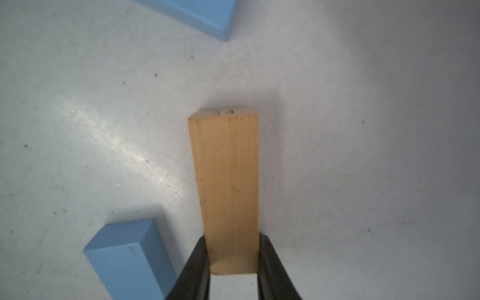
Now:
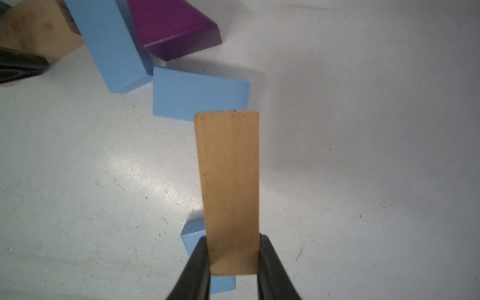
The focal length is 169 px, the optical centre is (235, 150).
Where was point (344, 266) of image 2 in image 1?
[327, 287]
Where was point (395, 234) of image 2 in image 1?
[402, 257]
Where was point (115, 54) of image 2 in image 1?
out of view
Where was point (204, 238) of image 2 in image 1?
on the gripper
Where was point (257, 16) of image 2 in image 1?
out of view
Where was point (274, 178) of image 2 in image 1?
[262, 155]
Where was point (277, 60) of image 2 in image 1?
out of view
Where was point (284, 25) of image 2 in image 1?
out of view
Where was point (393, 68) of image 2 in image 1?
out of view
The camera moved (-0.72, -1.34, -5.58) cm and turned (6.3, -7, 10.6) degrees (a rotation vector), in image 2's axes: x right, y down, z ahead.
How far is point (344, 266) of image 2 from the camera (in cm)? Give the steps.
Match in image 1: (327, 287)
Lens distortion: small, but non-square pixels can throw off triangulation
Estimated depth: about 14.9 cm
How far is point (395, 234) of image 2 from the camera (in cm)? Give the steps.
Match in image 1: (402, 257)
Lens distortion: small, but non-square pixels can throw off triangulation
Estimated depth: about 14.0 cm
